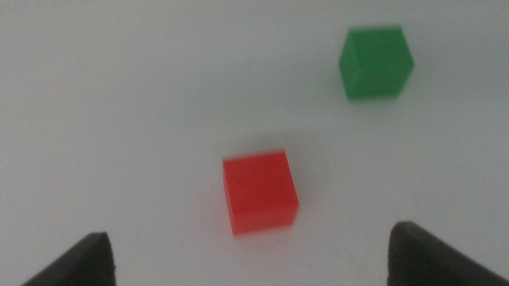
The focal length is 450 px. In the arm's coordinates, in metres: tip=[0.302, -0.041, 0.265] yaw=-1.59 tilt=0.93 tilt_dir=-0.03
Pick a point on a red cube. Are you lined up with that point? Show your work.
Red cube: pixel (261, 193)
Spot straight below the gripper: below the image
Offset right in the image ≈ 0.011 m
Offset up in the image ≈ 0.105 m
Image right, in the arm's axes = (cos(yaw), sin(yaw)) = (cos(-1.59), sin(-1.59)) = (-0.019, -1.000)
Image up, in the arm's axes = (-sin(yaw), cos(yaw)) = (1.000, -0.019)
Move = offset right × image right + offset up × image up = 0.011 × (-0.019, -1.000) + 0.105 × (1.000, -0.019) = (0.105, -0.013) m
New position = tip + move = (0.302, -0.041) + (0.105, -0.013) = (0.407, -0.054) m
Distance to move = √(0.105² + (-0.013)²) = 0.106 m
Lined up (within 0.02 m)? 0.106 ≥ 0.02, so no
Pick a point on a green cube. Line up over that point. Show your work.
Green cube: pixel (376, 62)
Spot straight below the gripper: below the image
Offset right in the image ≈ 0.121 m
Offset up in the image ≈ 0.234 m
Image right, in the arm's axes = (cos(yaw), sin(yaw)) = (cos(-1.59), sin(-1.59)) = (-0.019, -1.000)
Image up, in the arm's axes = (-sin(yaw), cos(yaw)) = (1.000, -0.019)
Move = offset right × image right + offset up × image up = 0.121 × (-0.019, -1.000) + 0.234 × (1.000, -0.019) = (0.232, -0.125) m
New position = tip + move = (0.302, -0.041) + (0.232, -0.125) = (0.534, -0.166) m
Distance to move = √(0.232² + (-0.125)²) = 0.264 m
Already lined up (within 0.02 m)? 0.264 ≥ 0.02, so no
